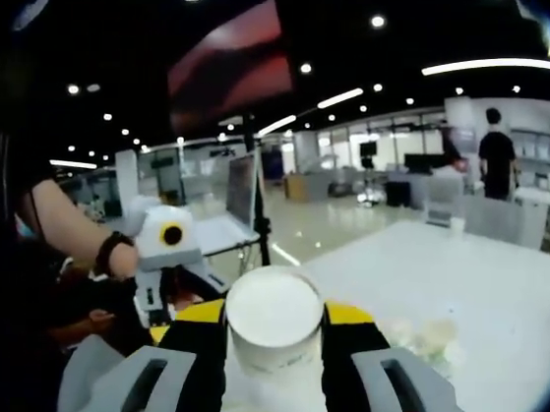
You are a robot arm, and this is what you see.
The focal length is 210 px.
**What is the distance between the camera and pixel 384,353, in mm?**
53

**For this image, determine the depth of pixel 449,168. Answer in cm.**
167.5

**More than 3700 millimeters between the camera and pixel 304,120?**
yep

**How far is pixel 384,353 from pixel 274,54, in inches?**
23.3

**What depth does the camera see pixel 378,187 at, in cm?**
455.4

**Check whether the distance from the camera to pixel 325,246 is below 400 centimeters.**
yep

